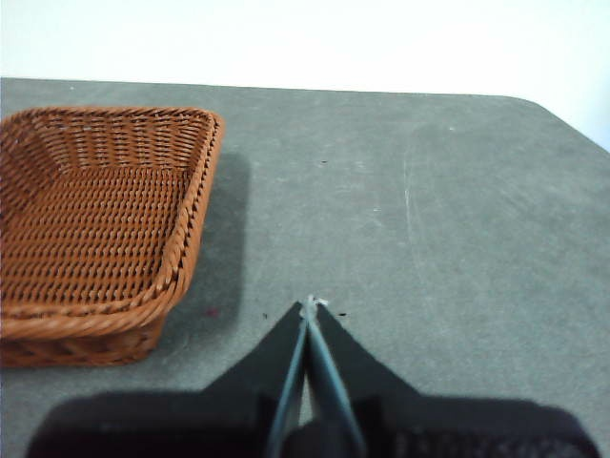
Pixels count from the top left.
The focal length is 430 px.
the basket at <100, 316> left/right from fingers:
10.3 cm left
the basket at <100, 316> along-axis offset from the gripper tips:
7.5 cm
